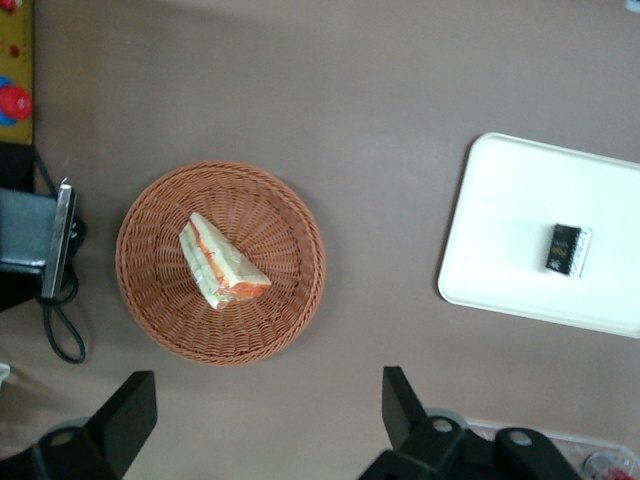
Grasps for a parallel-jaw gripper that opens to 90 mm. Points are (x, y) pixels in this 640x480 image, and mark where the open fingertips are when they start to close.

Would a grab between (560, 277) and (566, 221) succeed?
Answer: Yes

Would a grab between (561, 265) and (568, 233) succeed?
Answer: No

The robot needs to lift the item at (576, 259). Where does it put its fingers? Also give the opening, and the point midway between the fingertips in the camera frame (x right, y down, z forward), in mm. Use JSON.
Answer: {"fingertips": [[553, 276], [578, 222]], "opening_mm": 88, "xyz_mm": [370, 7, 586]}

